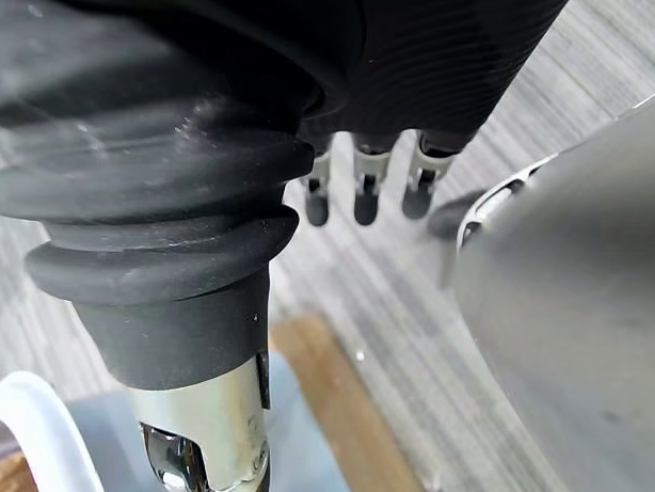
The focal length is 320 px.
- In terms of distance from the camera, does the surface at x=622, y=314 exceed the surface at x=213, y=192?
- yes
- In terms of distance from the camera, does the surface at x=492, y=17 exceed the surface at x=456, y=376?
- no
- In terms of distance from the camera, does the surface at x=419, y=243 exceed the surface at x=240, y=356?
- yes
- From the camera, how far is the surface at x=342, y=365?
- approximately 58.1 cm
- How far apart are the surface at x=456, y=376 and the surface at x=622, y=314 in real space, point to point?
- approximately 50.8 cm
